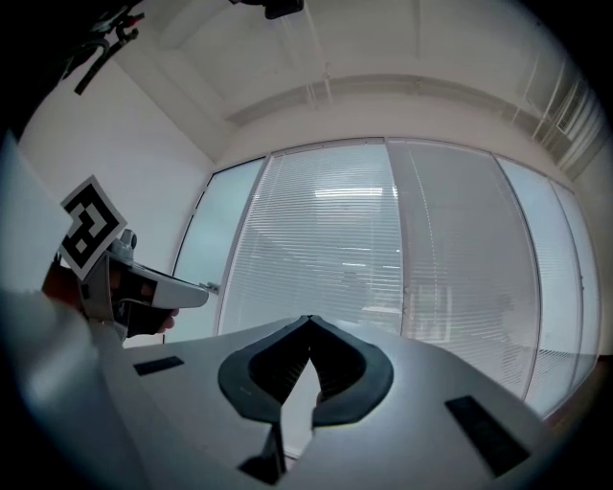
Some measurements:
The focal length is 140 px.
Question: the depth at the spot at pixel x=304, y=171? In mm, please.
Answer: 1044 mm

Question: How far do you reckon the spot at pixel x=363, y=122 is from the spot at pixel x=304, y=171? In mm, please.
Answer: 834 mm

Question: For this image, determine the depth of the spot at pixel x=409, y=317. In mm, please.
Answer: 499 mm

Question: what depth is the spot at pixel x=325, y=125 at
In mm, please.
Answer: 1239 mm

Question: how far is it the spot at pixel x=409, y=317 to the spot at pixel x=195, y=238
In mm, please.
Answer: 1763 mm

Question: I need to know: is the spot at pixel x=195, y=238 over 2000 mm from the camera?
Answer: no

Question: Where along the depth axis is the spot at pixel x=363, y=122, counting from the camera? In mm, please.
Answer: 1094 mm

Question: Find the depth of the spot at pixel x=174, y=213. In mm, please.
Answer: 1237 mm

